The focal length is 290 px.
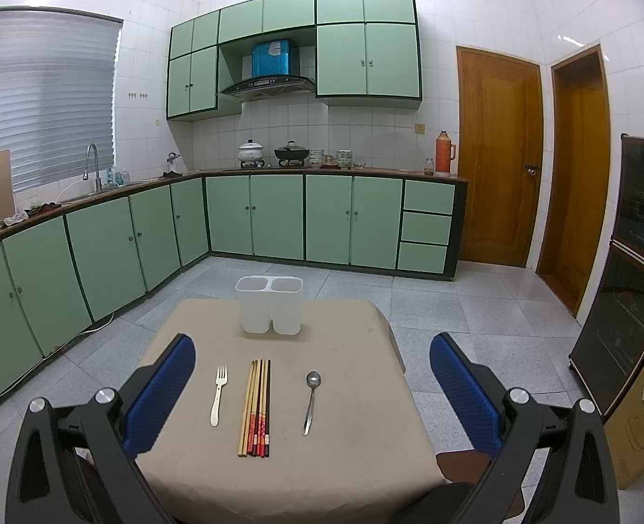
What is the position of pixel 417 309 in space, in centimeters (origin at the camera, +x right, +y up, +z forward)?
(60.5, -30.2, 171.4)

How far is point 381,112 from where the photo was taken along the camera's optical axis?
221.5cm

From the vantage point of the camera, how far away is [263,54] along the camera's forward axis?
1956mm

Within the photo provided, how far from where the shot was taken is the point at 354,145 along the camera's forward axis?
237.8cm

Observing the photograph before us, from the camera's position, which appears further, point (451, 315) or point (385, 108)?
point (385, 108)

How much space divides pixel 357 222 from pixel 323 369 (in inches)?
64.09

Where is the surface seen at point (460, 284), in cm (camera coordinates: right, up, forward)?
(108.6, -17.6, 204.4)

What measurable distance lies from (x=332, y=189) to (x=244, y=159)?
89.9cm

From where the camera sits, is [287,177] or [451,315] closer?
[451,315]

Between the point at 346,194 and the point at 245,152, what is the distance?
99.8cm

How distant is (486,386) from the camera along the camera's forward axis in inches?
3.25

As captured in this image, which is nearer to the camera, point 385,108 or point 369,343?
point 369,343

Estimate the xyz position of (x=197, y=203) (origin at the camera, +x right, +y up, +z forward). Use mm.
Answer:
(-1071, 505, 2245)

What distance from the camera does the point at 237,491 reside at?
0.961ft

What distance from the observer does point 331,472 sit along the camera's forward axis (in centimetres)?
33.5

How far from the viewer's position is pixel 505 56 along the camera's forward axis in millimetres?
1661

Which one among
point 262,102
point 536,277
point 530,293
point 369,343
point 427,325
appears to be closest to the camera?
point 369,343

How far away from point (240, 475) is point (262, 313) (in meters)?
0.38

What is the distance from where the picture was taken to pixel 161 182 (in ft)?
5.86

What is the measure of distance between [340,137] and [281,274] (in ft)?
4.33

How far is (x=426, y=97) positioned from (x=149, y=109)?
2.53 metres

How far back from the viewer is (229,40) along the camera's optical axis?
1.82 meters

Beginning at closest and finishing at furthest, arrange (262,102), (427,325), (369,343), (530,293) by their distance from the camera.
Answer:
(369,343) → (427,325) → (530,293) → (262,102)
